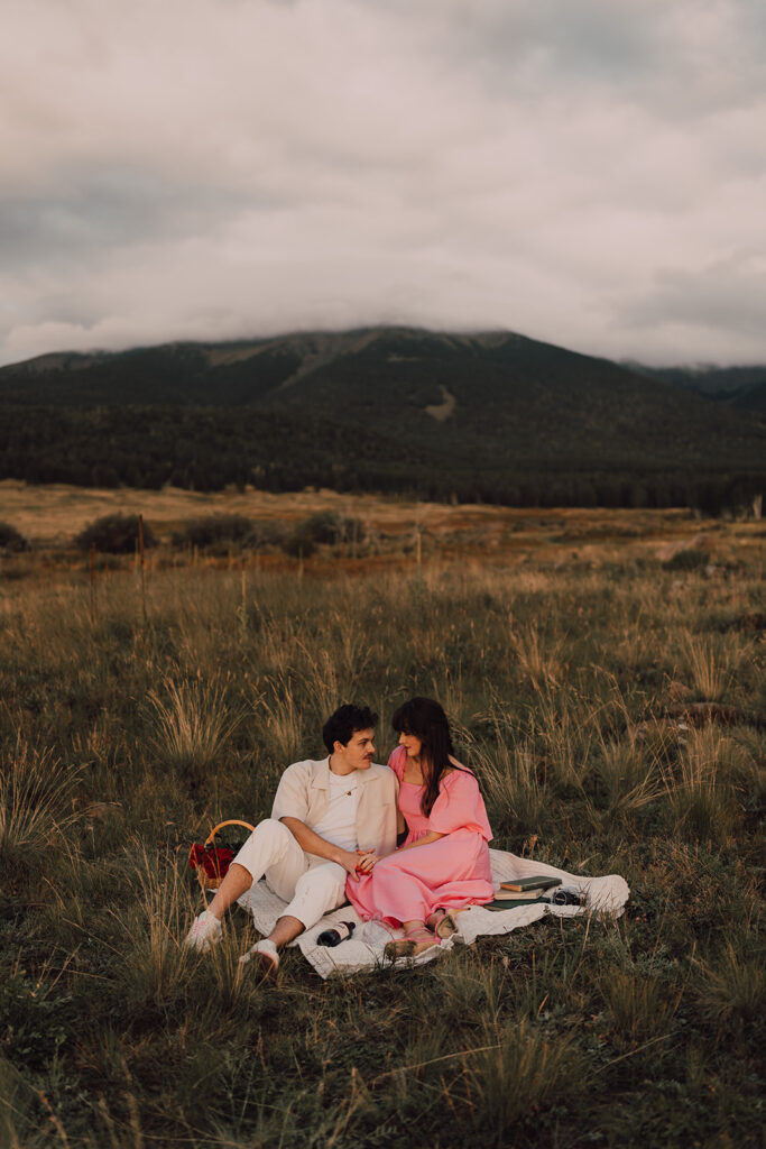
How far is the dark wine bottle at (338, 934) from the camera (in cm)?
326.0
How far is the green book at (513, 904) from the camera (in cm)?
347.7
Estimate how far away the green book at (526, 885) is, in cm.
356.6
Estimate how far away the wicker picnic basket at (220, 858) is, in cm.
356.4
